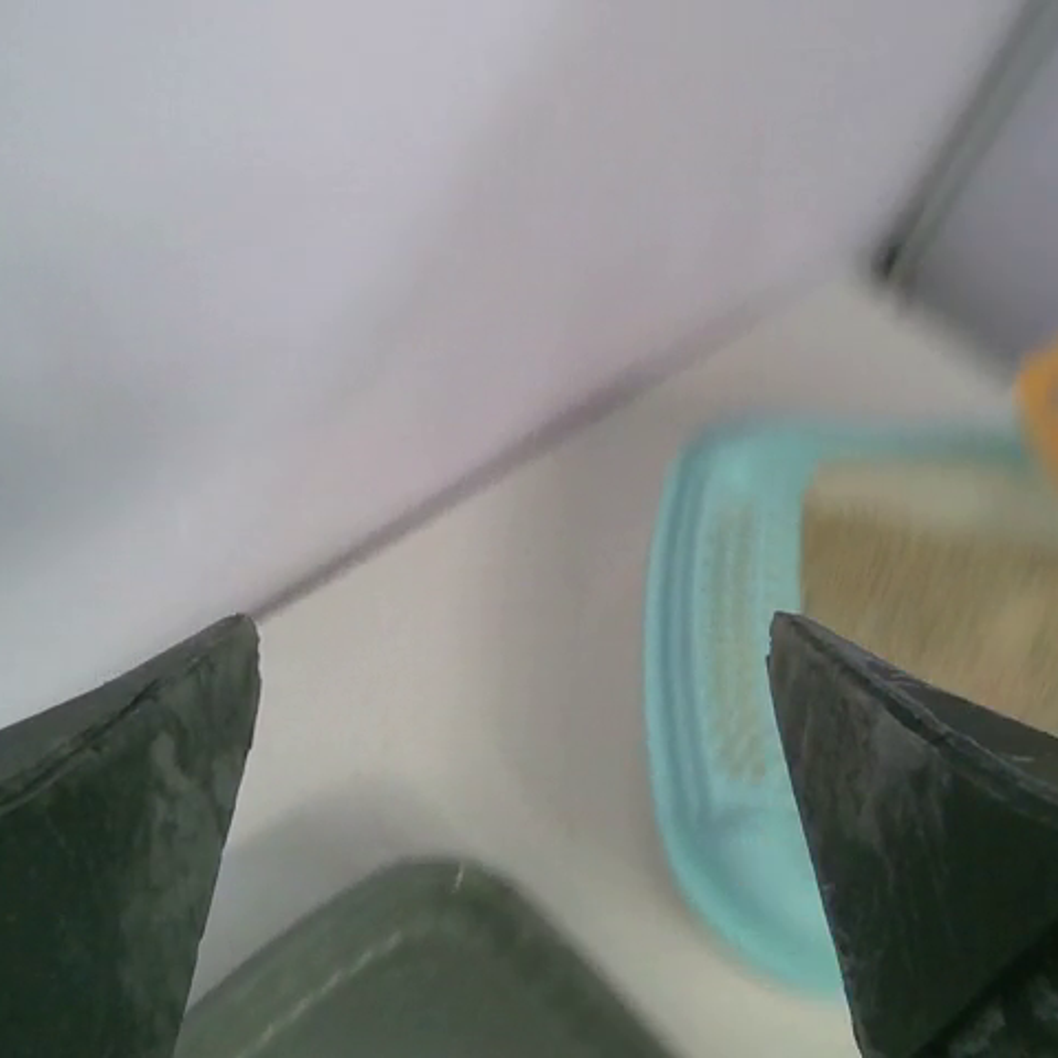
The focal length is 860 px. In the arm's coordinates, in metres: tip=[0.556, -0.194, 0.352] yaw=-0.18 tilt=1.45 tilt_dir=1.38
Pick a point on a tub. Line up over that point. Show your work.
Tub: pixel (408, 970)
Going straight down, the gripper lands at: (472, 915)
Gap right in the image ≈ -0.030 m
Gap up in the image ≈ -0.020 m
Image right, in the arm's axes = (cos(yaw), sin(yaw)) = (cos(-0.18), sin(-0.18)) = (0.984, -0.179)
Image up, in the arm's axes = (-sin(yaw), cos(yaw)) = (0.179, 0.984)
Move = gap right × image right + gap up × image up = -0.030 × (0.984, -0.179) + (-0.020) × (0.179, 0.984) = (-0.033, -0.014) m
Target = tip + move = (0.556, -0.194) + (-0.033, -0.014) = (0.523, -0.208) m
Distance to move = √((-0.033)² + (-0.014)²) = 0.036 m
Lined up before the move (within 0.02 m)? 0.036 ≥ 0.02, so no
